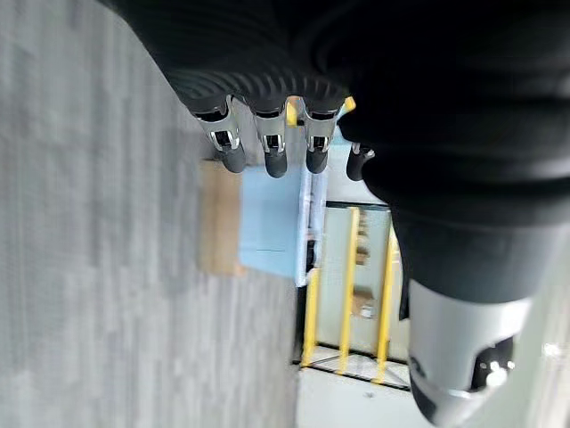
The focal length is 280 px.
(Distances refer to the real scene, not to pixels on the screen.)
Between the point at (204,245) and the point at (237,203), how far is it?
Straight-line distance, the point at (237,203) to the point at (204,245): 20.2 cm.
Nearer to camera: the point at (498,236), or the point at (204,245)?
Between the point at (498,236) and the point at (204,245), the one more in the foreground is the point at (498,236).
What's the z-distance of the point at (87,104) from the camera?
The point at (87,104) has a depth from the camera of 59.3 cm.
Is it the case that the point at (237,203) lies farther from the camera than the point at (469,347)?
Yes
